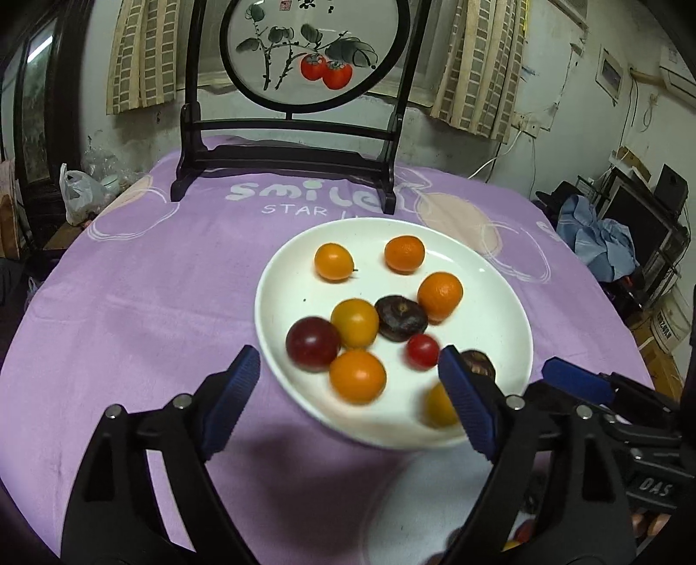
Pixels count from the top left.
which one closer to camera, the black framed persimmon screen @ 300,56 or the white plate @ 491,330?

white plate

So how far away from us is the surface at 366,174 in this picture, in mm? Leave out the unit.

429

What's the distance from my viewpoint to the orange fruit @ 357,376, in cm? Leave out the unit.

16.0

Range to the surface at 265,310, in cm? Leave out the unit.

20.0

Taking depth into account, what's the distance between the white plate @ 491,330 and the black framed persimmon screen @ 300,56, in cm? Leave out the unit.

43.6

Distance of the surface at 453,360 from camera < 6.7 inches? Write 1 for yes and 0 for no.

1

